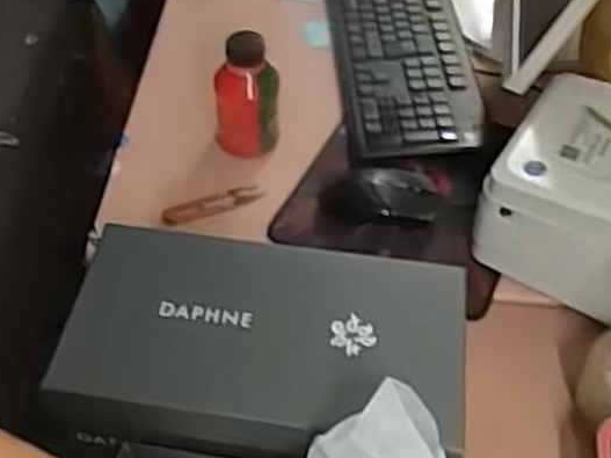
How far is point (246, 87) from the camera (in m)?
0.821
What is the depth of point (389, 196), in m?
0.805
